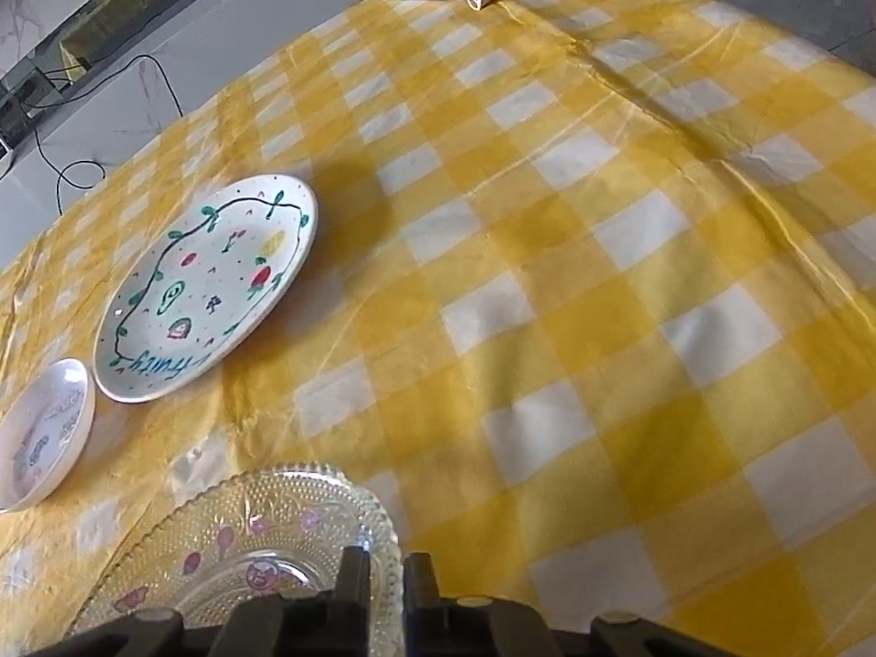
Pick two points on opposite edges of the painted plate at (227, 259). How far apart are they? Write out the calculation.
Actual span ≈ 14.6 cm
Edges: (103, 391), (302, 181)
Span in pixels = √((302 - 103)² + (391 - 181)²) = 289 px
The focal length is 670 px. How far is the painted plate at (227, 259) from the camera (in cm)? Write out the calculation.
Depth = focal length · actual span / span in pixels = 670 · 14.6 / 289 = 33.8 cm
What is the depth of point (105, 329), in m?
0.351
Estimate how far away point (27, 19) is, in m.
1.339
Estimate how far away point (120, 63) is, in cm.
138.8
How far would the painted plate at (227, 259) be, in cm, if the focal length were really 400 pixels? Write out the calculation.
Depth = focal length · actual span / span in pixels = 400 · 14.6 / 289 = 20.2 cm
